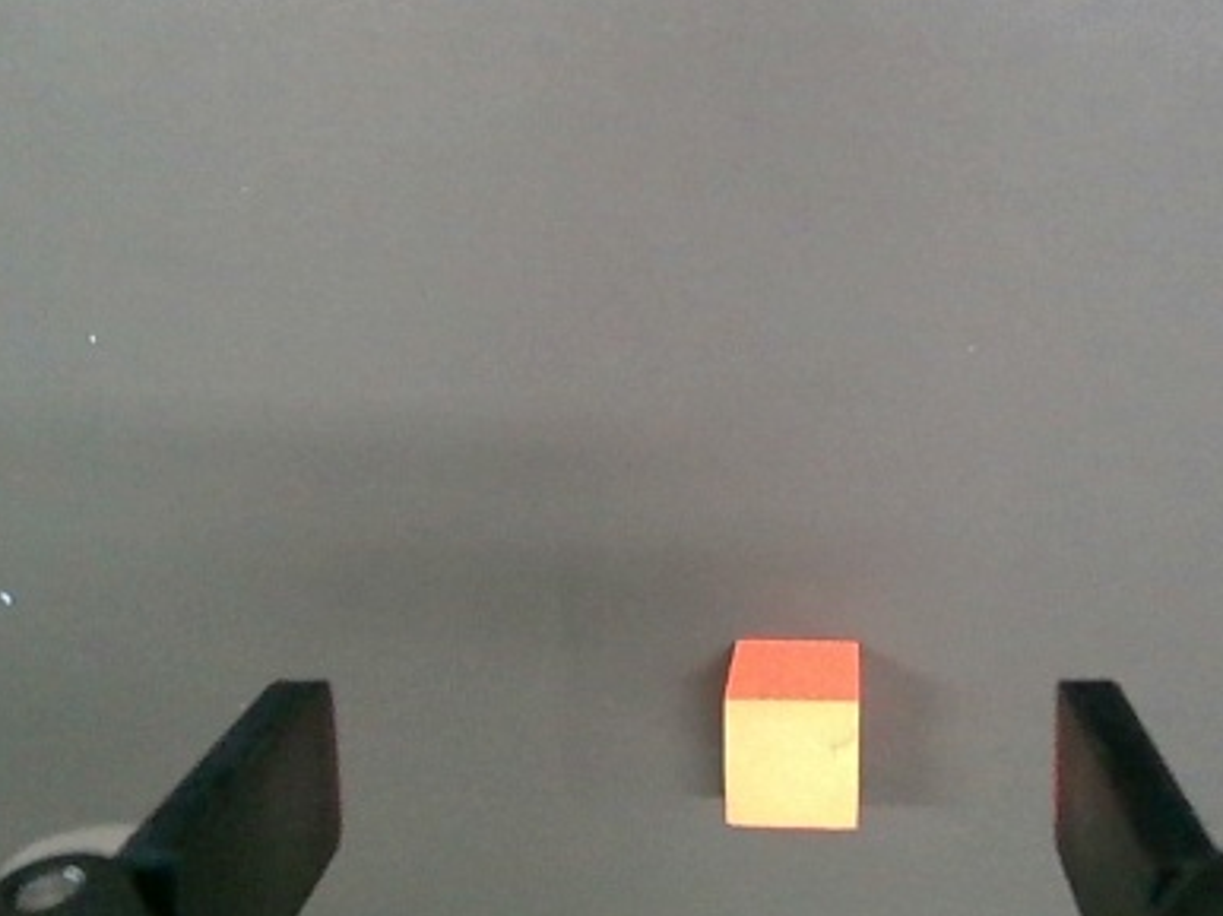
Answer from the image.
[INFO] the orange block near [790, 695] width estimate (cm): 5.8
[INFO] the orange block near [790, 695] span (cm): 8.2
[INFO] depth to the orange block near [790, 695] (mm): 554
